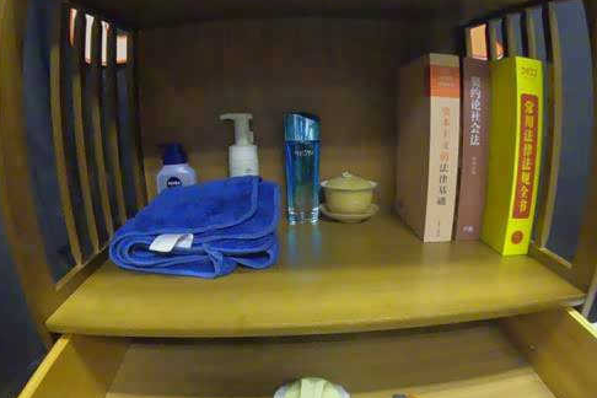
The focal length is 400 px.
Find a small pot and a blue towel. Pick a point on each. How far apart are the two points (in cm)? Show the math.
Small pot: at (350, 189), depth ≈ 57.4 cm
Blue towel: at (225, 211), depth ≈ 45.0 cm
Offset in the image plane ≈ 16.8 cm
Depth offset = 57.4 - 45.0 = 12.4 cm
Straight-line distance = √(offset in the image plane² + depth offset²) = √(16.8² + 12.4²) = 20.9 cm
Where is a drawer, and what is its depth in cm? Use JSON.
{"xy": [525, 371], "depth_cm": 41.2}
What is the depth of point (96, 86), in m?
0.42
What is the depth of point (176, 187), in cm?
55.2
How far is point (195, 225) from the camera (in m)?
0.44
